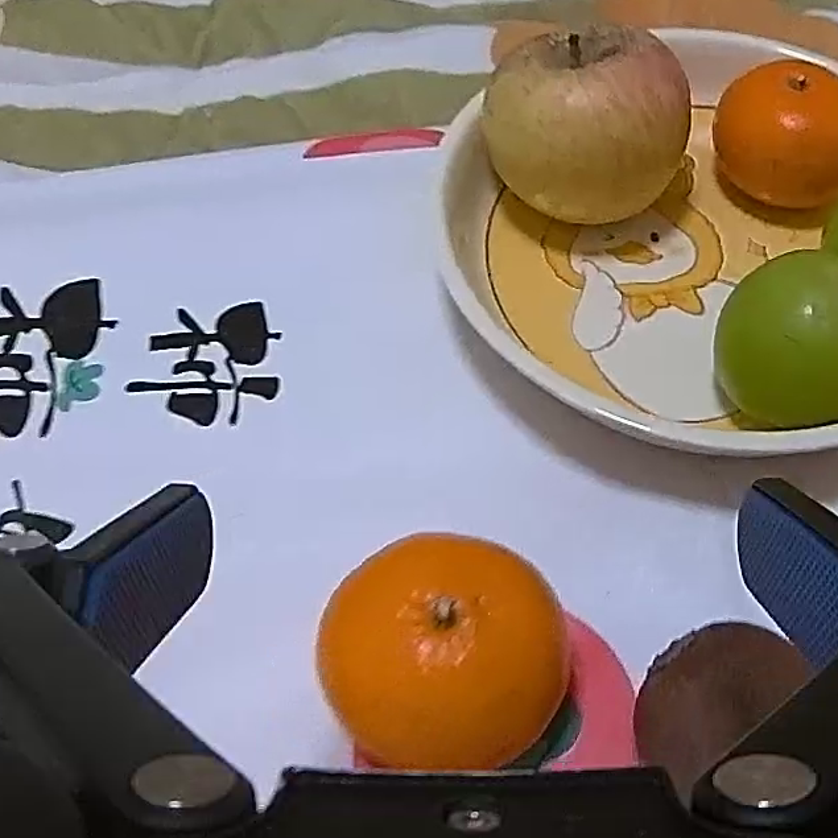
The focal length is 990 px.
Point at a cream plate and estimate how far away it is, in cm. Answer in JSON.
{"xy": [640, 354], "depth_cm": 31.5}
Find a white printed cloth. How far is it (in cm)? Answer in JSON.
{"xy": [292, 283], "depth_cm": 34.8}
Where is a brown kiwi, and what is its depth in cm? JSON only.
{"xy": [708, 692], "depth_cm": 21.2}
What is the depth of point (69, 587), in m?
0.10
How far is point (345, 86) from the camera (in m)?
0.71
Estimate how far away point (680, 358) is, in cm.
31.3
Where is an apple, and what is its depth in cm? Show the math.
Location: (585, 122)
Edge pixels: (479, 126), (690, 126)
Size in pixels = 690 - 479 = 211 px
Physical size ≈ 7.1 cm
Depth = focal length * physical size / size in pixels = 990 * 7.1 / 211 = 33.3 cm
